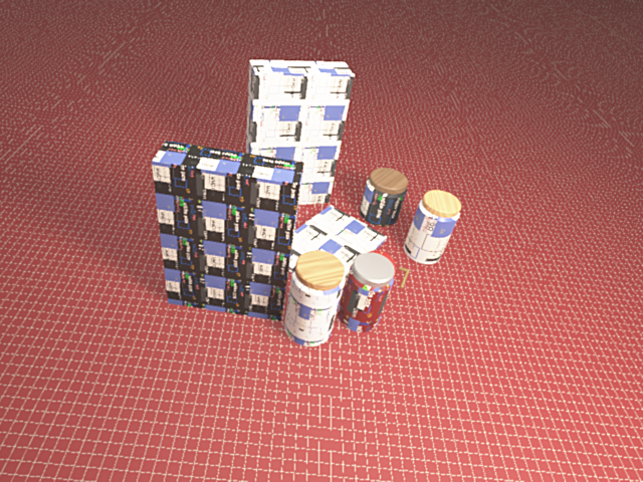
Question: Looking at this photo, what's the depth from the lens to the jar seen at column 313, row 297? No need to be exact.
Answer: ~0.65 metres

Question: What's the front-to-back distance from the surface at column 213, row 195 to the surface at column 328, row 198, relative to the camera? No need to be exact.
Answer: ~0.43 metres

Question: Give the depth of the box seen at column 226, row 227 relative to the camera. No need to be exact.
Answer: ~0.64 metres

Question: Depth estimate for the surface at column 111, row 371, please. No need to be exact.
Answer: ~0.65 metres

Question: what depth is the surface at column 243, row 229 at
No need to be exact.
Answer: ~0.64 metres

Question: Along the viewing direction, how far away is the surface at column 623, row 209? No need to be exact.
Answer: ~1.20 metres

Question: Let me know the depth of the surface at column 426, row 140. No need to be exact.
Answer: ~1.34 metres

